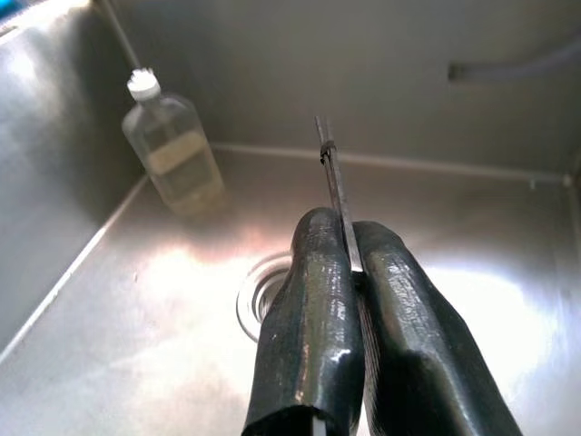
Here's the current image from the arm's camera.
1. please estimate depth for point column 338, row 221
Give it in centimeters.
Maybe 8.7 centimeters.
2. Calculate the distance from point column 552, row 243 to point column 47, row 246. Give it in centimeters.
They're about 51.8 centimeters apart.
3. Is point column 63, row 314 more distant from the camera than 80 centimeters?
no
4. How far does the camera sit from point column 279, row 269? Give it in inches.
Somewhere near 15.3 inches.
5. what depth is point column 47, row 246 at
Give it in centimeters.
Its depth is about 39.0 centimeters.
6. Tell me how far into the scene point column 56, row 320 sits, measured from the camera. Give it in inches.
The depth is 15.0 inches.
